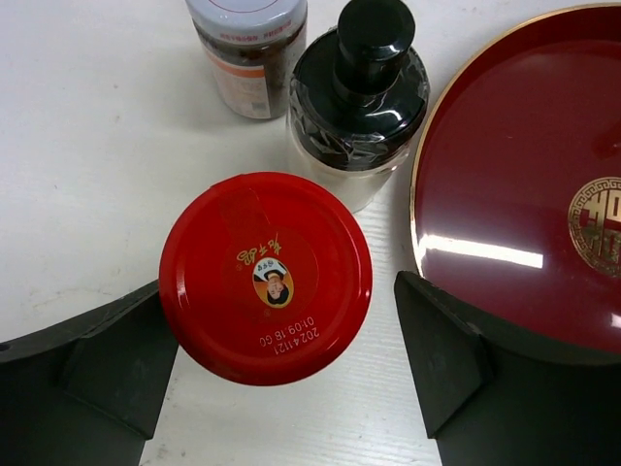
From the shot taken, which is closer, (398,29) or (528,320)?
(398,29)

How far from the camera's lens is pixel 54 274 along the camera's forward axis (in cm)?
24.7

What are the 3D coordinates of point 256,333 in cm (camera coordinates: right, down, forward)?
(-1.4, 2.8, 11.3)

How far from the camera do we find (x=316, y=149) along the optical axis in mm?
164

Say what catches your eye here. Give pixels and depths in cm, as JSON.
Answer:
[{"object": "red-lidded jar", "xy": [264, 277], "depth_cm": 11.6}, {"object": "red tray", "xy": [505, 146], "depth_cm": 26.3}, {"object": "black-capped jar", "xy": [359, 92], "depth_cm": 13.7}, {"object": "white-lidded jar", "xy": [247, 44], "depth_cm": 18.1}]

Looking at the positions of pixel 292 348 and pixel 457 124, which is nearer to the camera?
pixel 292 348

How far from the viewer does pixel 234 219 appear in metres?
0.117

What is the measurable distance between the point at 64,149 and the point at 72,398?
238 millimetres

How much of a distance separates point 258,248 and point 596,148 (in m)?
0.274

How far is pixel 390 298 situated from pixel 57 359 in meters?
0.206

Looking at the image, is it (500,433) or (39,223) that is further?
(39,223)

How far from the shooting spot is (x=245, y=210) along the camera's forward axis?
0.117m

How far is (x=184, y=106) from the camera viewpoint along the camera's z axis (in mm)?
266

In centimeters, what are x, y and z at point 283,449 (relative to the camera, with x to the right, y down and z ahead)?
(-1.2, 13.1, 23.4)

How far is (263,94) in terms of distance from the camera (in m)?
0.228

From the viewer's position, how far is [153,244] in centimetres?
25.1

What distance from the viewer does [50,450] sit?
0.073 m

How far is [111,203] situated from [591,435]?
0.269m
